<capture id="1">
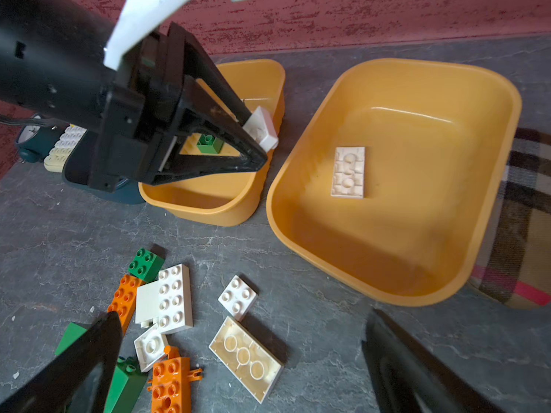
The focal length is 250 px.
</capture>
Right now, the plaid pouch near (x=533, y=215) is 26 cm from the gripper tips.
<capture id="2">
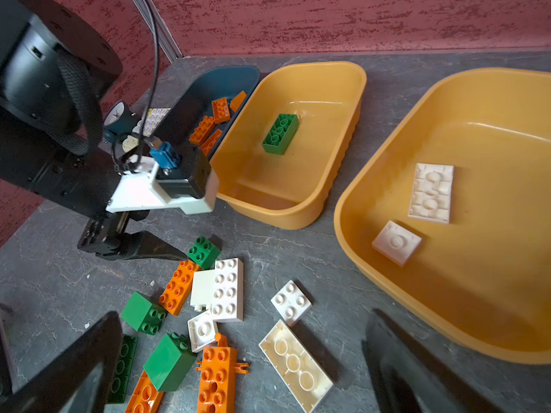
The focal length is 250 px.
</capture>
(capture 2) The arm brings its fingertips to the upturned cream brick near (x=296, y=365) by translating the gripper 5 cm right, 15 cm down and 7 cm forward.
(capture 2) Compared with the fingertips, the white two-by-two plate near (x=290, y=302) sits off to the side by 5 cm right.
